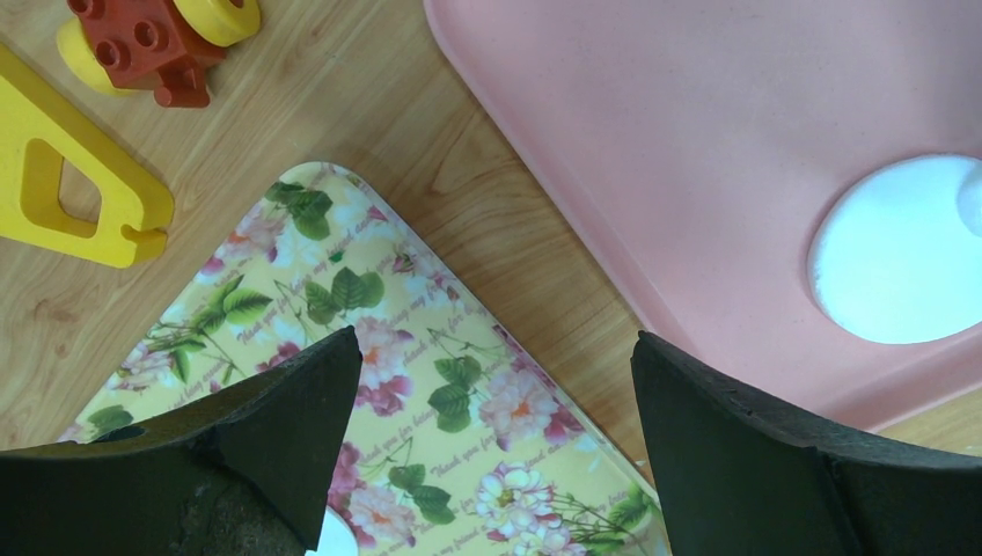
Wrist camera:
(1) Check: the pink tray at [697, 116] lies to the left of the end effector? True or false?
Solution: false
(2) Is the fingertip distance to the floral tray at [482, 472] shorter than 5.3 cm? True or false?
Solution: false
(3) How far does the hand have to reach forward to get level with the pink tray at [697, 116]?
Solution: about 6.2 cm
